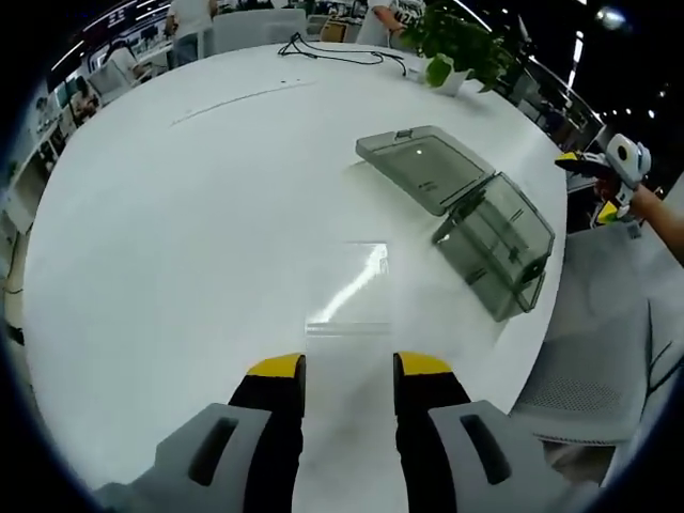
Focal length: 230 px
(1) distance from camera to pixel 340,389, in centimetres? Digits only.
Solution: 13.3
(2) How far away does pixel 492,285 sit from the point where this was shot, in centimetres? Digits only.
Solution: 16.5
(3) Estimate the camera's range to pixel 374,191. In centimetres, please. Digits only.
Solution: 22.4
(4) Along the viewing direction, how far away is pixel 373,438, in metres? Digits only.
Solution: 0.118
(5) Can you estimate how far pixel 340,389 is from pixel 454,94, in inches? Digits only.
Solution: 31.4
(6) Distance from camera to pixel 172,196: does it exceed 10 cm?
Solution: Yes.
